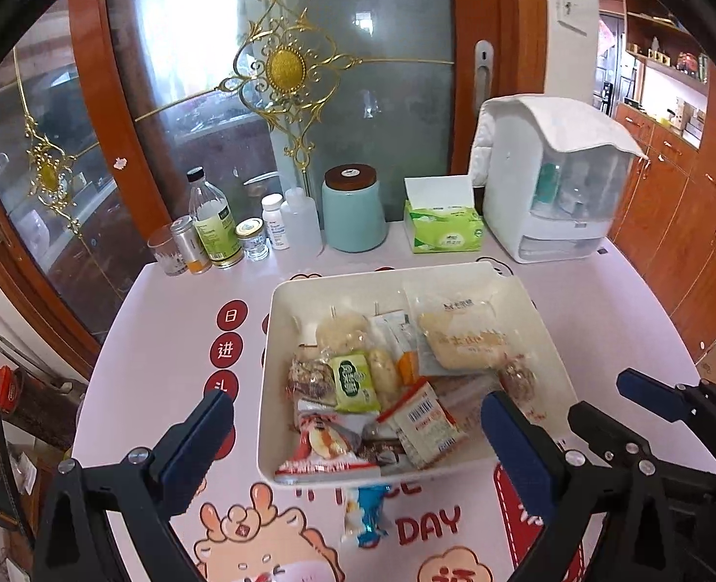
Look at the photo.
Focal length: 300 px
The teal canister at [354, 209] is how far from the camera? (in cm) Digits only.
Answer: 47.6
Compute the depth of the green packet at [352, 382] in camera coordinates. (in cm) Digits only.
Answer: 31.2
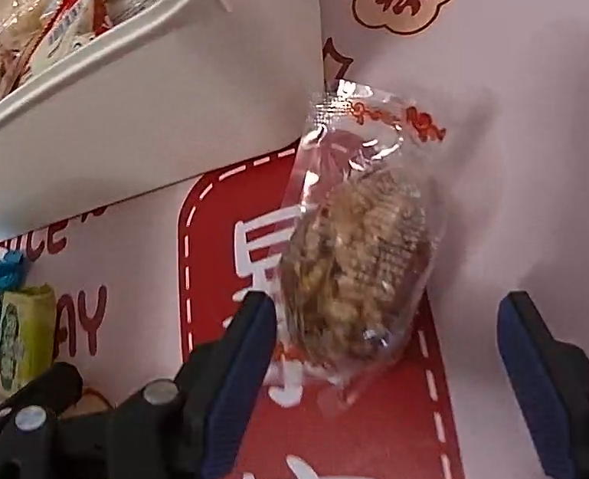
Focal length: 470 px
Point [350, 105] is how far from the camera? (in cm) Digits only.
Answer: 15.3
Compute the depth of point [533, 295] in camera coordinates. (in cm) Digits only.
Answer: 12.4
